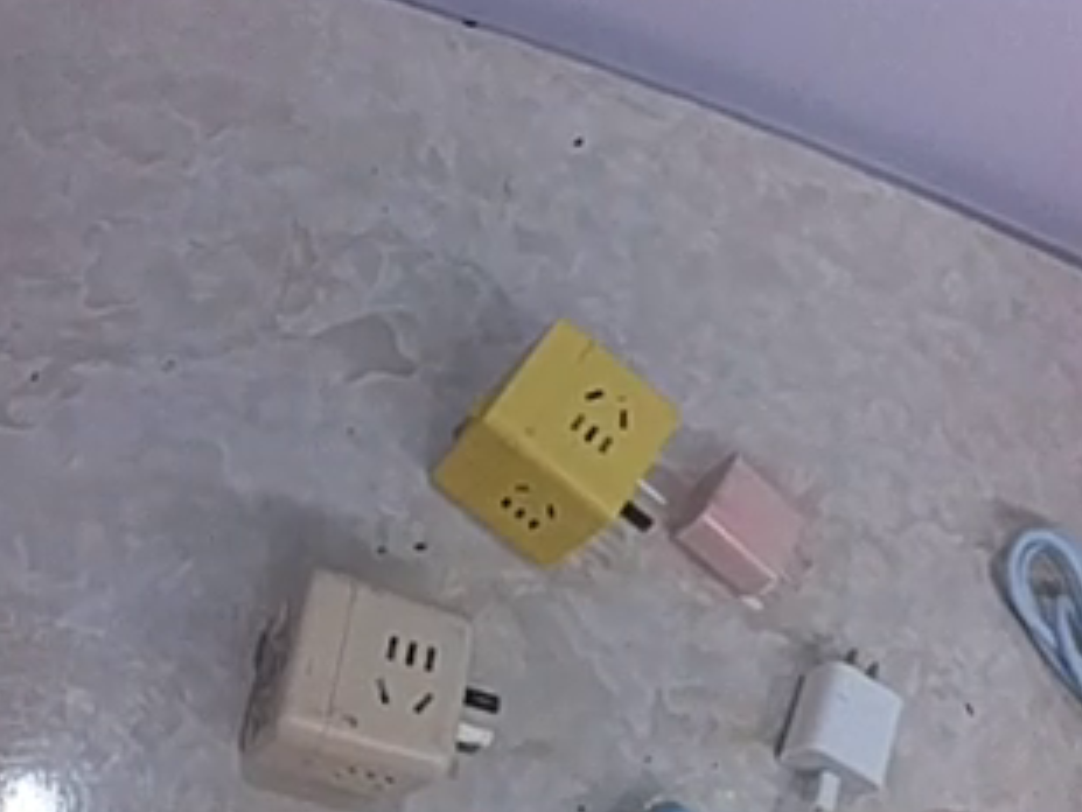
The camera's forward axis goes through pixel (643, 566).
Input: What is the position of the white charger in centimetres, measured from the camera along the axes x right, y down, z forward?
Output: [8.0, 6.6, 49.3]
